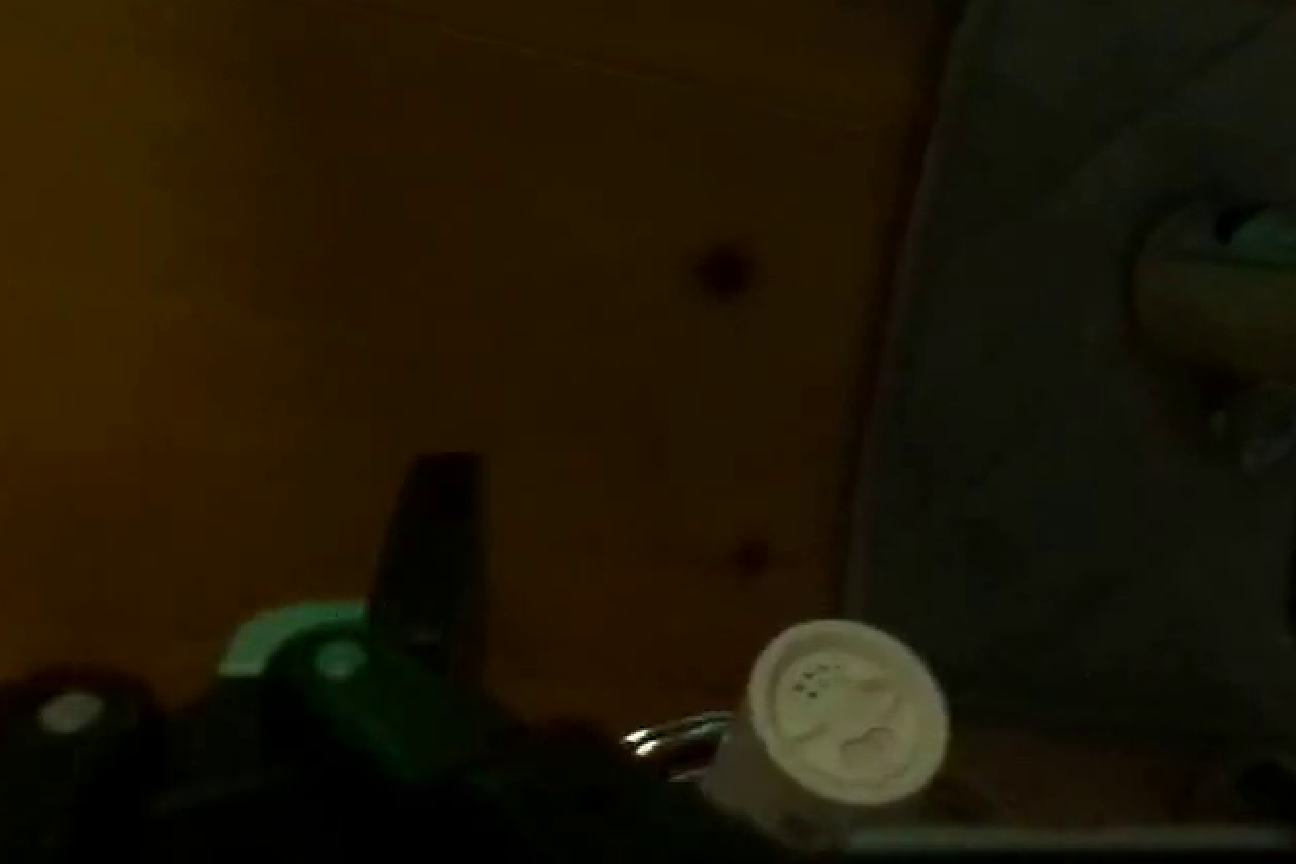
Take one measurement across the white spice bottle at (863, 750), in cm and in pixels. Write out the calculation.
Real span ≈ 4.0 cm
Endpoints: (744, 688), (929, 784)
Span in pixels = sqrt((929 - 744)^2 + (784 - 688)^2) = 208 px
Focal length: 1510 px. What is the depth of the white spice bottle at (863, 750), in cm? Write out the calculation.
Depth = focal length * real span / span in pixels = 1510 * 4.0 / 208 = 29.0 cm
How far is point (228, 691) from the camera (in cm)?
11.9
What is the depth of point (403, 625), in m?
0.12
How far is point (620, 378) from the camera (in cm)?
37.7
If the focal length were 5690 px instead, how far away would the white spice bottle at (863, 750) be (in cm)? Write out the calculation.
Depth = focal length * real span / span in pixels = 5690 * 4.0 / 208 = 109.4 cm
